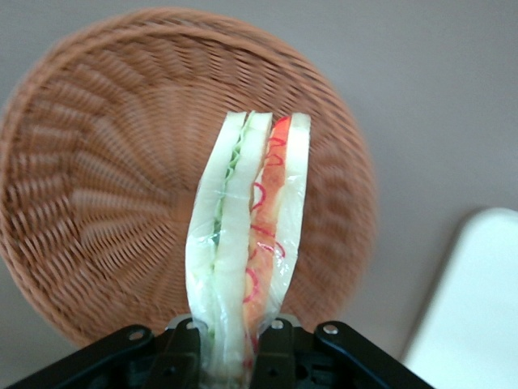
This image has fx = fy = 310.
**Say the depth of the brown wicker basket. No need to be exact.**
27 centimetres

